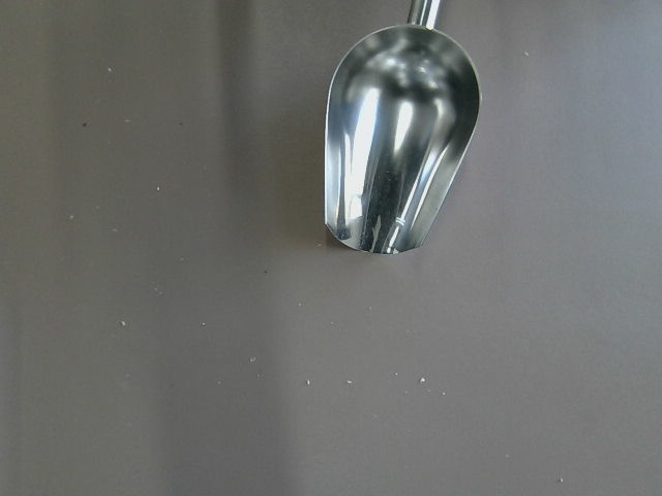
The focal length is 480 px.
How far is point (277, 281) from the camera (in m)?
0.339
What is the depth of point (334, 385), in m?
0.338
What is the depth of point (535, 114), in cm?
34.0
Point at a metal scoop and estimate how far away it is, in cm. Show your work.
Position in the image: (403, 93)
Edge pixels: (399, 251), (404, 25)
Size in the image = sqrt((404 - 399)^2 + (251 - 25)^2) = 226 px
Real size ≈ 14.4 cm
Distance = focal length * real size / size in the image = 480 * 14.4 / 226 = 30.6 cm
